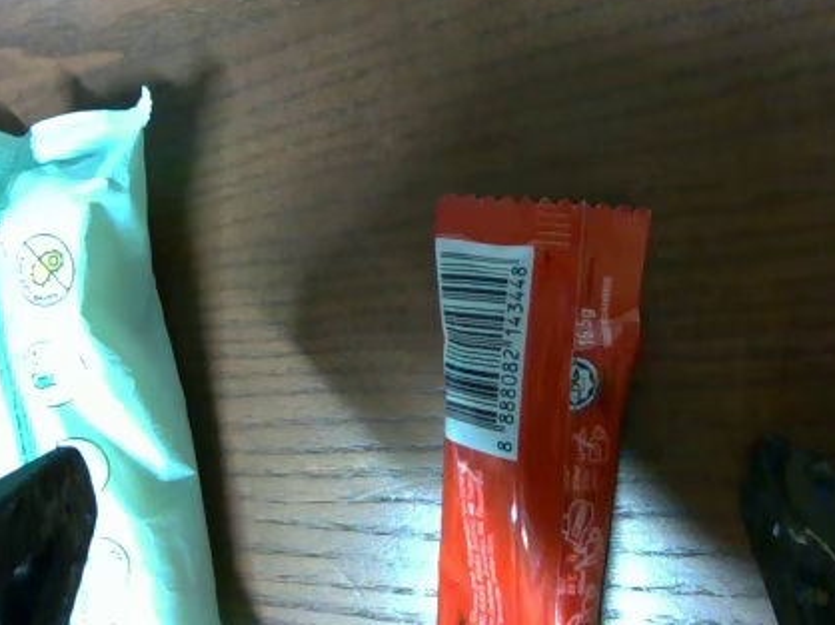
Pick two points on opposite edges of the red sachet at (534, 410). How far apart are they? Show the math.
True span: about 2.7 cm
Opposite edges: (446, 410), (622, 410)
Span in the image = 622 - 446 = 176 px
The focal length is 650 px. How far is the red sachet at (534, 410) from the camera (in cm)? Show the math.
Depth = focal length * true span / span in the image = 650 * 2.7 / 176 = 10.0 cm
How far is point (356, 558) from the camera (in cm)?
12.6
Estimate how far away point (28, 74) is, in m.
0.157
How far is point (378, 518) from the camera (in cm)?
12.3
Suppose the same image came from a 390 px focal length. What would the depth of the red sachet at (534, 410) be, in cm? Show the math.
Depth = focal length * true span / span in the image = 390 * 2.7 / 176 = 6.0 cm
